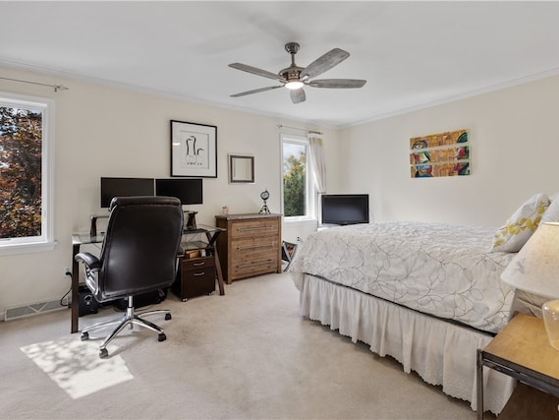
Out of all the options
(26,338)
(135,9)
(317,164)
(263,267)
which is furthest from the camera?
(317,164)

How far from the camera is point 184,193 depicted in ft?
12.3

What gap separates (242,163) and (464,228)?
9.97ft

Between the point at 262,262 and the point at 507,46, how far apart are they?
11.8ft

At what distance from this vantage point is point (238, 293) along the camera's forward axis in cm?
353

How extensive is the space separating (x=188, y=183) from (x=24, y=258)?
1818 mm

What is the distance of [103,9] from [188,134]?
1926mm

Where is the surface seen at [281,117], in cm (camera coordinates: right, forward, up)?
(3, 489, 156)

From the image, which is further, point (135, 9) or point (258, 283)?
point (258, 283)

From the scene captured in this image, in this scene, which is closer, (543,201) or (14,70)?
(543,201)

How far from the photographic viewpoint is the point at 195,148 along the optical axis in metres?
4.00

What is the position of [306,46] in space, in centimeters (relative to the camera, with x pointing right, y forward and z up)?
(24, 257, 145)

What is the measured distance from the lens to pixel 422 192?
4368mm

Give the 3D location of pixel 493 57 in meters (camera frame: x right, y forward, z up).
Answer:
(2.10, 2.82, 1.49)

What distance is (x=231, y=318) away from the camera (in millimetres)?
2820

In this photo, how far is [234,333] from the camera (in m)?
2.49

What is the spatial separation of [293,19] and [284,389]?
256 centimetres

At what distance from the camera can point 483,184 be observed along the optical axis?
371cm

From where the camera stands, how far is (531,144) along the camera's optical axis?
3305mm

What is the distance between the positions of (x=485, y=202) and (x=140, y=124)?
4464 mm

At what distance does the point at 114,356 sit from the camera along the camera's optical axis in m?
2.15

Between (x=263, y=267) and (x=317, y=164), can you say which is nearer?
(x=263, y=267)

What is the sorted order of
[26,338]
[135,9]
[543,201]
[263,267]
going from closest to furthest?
[543,201], [135,9], [26,338], [263,267]
